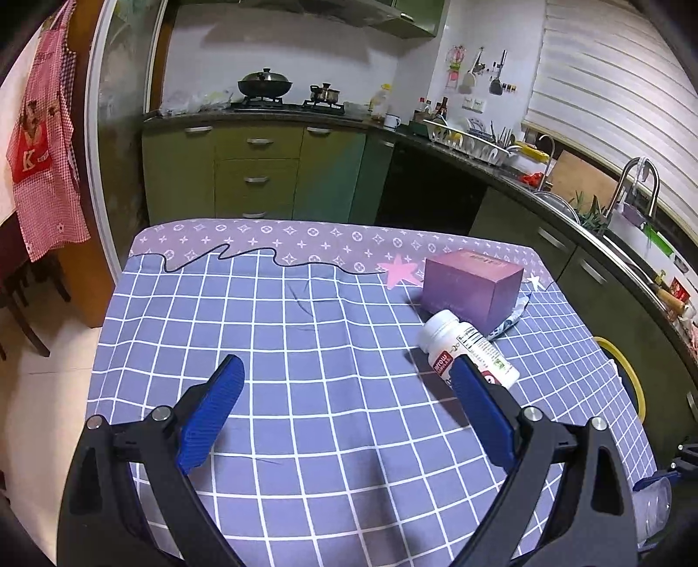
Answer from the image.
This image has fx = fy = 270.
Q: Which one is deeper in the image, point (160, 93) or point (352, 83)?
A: point (352, 83)
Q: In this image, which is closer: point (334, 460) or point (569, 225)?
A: point (334, 460)
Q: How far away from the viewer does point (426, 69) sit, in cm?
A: 139.6 cm
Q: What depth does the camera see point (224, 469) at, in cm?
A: 11.8 cm
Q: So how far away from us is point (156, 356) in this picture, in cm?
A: 16.2 cm
